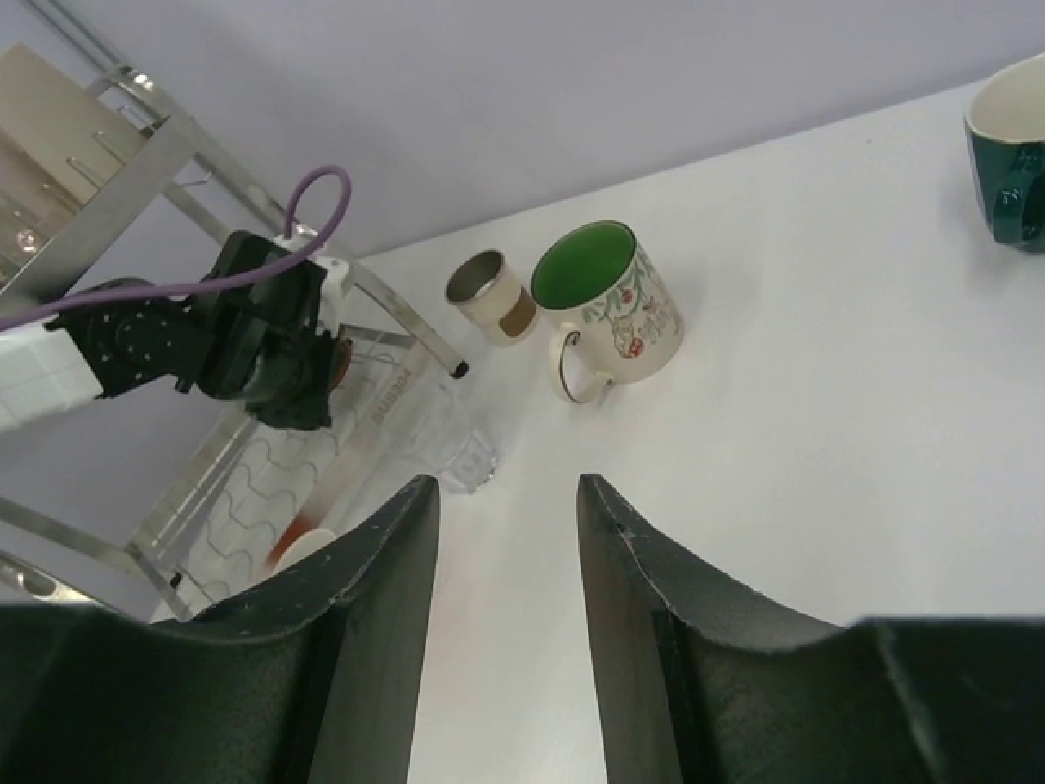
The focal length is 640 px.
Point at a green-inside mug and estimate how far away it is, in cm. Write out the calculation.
Pixel: (585, 265)
Endpoints: (568, 234), (630, 382)
Size in pixels = √((630 − 568)² + (382 − 234)²) = 160 px
Physical size ≈ 14.4 cm
Distance = focal length × physical size / size in pixels = 640 × 14.4 / 160 = 57.6 cm
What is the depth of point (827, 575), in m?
0.401
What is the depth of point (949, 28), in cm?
56.1
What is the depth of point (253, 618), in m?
0.068
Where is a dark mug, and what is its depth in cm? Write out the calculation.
Pixel: (1006, 113)
Endpoints: (1004, 69), (1004, 244)
Size in pixels = 244 − 69 = 175 px
Physical size ≈ 11.4 cm
Distance = focal length × physical size / size in pixels = 640 × 11.4 / 175 = 41.7 cm
